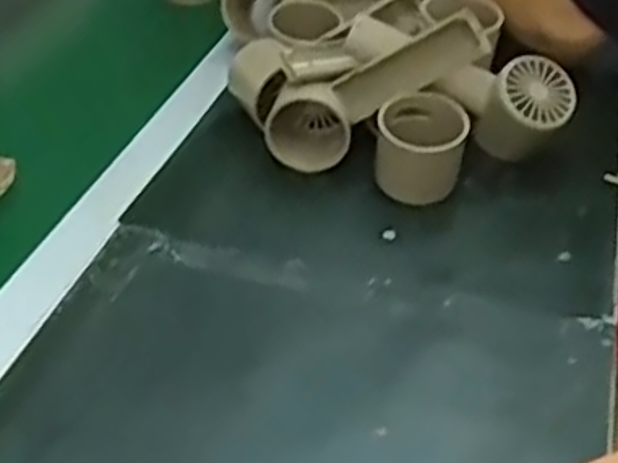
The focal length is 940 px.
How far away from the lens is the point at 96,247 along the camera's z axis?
57.4cm

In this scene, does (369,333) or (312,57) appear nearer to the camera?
(369,333)

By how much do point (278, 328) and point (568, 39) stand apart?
38.5cm

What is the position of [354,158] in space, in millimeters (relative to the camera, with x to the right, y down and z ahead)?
(31, -51, 648)

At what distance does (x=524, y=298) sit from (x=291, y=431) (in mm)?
175

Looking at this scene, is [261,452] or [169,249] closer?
[261,452]

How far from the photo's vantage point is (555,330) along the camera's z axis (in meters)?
0.526

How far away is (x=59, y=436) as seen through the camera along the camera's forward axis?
1.497 ft

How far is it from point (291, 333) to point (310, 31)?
32.7 cm

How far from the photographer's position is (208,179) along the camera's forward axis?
2.055ft

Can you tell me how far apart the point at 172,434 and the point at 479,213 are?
256mm

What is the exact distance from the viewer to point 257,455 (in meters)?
0.447

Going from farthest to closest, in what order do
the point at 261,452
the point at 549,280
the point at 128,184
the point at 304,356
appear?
the point at 128,184 → the point at 549,280 → the point at 304,356 → the point at 261,452

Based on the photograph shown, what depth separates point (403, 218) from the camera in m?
0.609

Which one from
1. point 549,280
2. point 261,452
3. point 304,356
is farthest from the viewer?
point 549,280

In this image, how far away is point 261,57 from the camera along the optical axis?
2.272 feet

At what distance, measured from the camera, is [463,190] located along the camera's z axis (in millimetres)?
626

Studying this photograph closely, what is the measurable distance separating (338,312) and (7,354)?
181 millimetres

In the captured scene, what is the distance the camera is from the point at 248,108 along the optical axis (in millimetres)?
677

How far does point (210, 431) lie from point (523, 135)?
0.991 feet

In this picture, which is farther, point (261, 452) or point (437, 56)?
point (437, 56)

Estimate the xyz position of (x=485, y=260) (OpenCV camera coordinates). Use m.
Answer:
(0.109, 0.018, 0.578)

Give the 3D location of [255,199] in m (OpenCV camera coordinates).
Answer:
(-0.036, -0.022, 0.626)
